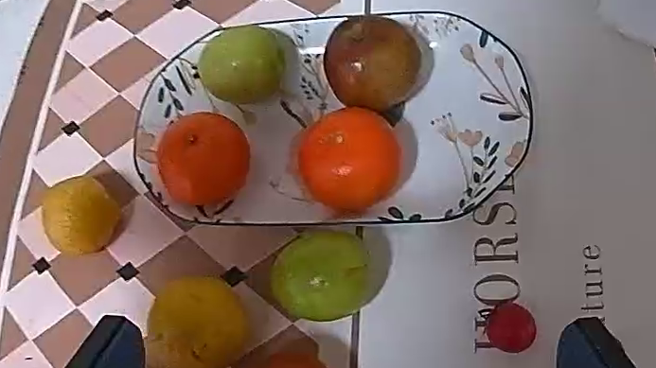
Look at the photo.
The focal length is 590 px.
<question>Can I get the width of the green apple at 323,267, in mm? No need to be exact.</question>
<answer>57 millimetres</answer>
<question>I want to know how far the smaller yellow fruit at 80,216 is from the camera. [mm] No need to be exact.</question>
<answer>372 millimetres</answer>
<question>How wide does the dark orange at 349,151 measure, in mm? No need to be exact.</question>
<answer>63 millimetres</answer>
